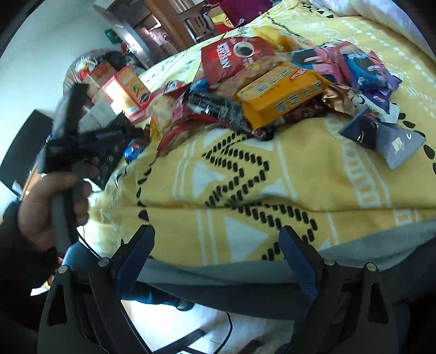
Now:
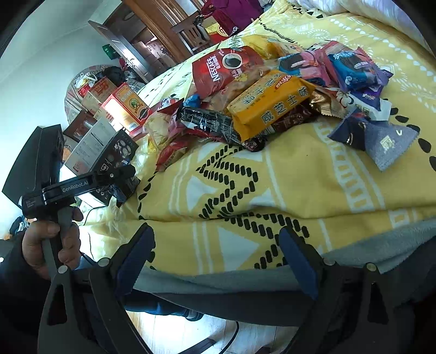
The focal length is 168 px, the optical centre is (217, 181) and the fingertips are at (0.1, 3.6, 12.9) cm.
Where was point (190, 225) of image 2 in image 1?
[193, 212]
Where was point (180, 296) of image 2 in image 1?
[179, 288]
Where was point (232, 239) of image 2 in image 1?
[240, 229]
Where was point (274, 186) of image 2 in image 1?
[285, 177]
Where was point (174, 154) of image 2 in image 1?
[175, 139]
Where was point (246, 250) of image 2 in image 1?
[254, 241]
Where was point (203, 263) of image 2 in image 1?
[208, 254]
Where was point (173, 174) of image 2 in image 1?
[177, 158]
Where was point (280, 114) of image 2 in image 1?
[293, 106]
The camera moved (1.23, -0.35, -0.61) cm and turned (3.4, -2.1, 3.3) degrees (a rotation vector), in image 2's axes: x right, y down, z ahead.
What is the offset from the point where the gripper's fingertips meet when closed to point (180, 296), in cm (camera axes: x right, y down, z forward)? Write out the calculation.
In image 1: (179, 288)
Lens distortion: too large to triangulate
Depth by eye ≈ 14.4 cm
Right of the camera ≈ -3.9 cm
Down from the camera ≈ 12.2 cm
Offset = (right, down, depth) − fingertips = (-3.9, 12.2, 14.4) − (0.1, 3.6, 12.9) = (-4.0, 8.6, 1.5) cm
Between the fingers? no
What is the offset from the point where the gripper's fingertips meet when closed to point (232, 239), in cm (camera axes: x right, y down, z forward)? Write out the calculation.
In image 1: (240, 229)
Lens distortion: small
With the camera's turn undone = (240, 229) rotated by (-3.4, 2.1, -3.3) degrees = (250, 239)
Shift in x = 250 − 232 = 18 px
Pixels from centre = 250 − 217 = 33 px
Depth = (focal length × move right − pixels from centre × move ahead) / shift = (168 × 1.23 − 33 × (-0.61)) / 18 = (206.64 − (-20.13)) / 18 = 226.77 / 18 = 12.6 cm
Right of the camera ≈ 1.2 cm
Down from the camera ≈ 4.5 cm
Offset = (right, down, depth) − fingertips = (1.2, 4.5, 12.6) − (0.1, 3.6, 12.9) = (1.1, 0.9, -0.3) cm
Between the fingers? yes
